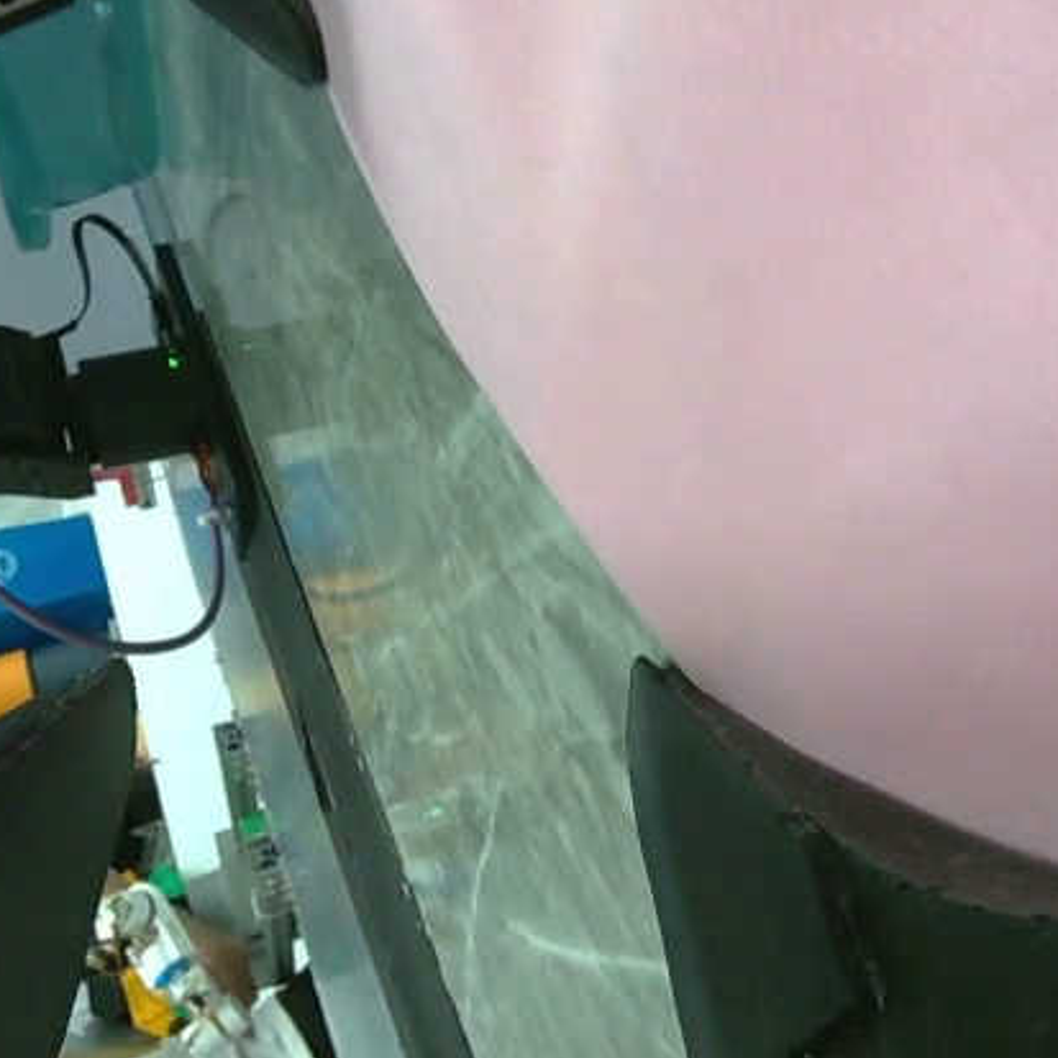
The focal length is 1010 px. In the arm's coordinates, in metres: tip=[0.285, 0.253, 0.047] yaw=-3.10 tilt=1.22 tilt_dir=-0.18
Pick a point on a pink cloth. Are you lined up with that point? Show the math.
Pink cloth: at (813, 252)
Spot straight below the gripper: (607, 625)
Offset right in the image ≈ 0.026 m
Offset up in the image ≈ 0.070 m
Image right, in the arm's axes = (cos(yaw), sin(yaw)) = (cos(-3.10), sin(-3.10)) = (-0.999, -0.042)
Image up, in the arm's axes = (-sin(yaw), cos(yaw)) = (0.042, -0.999)
Move = offset right * image right + offset up * image up = 0.026 * (-0.999, -0.042) + 0.070 * (0.042, -0.999) = (-0.023, -0.071) m
Goal = tip + move = (0.285, 0.253) + (-0.023, -0.071) = (0.262, 0.182) m
Length of the move = sqrt((-0.023)^2 + (-0.071)^2) = 0.075 m
Lined up (within 0.02 m)? 0.075 >= 0.02, so no
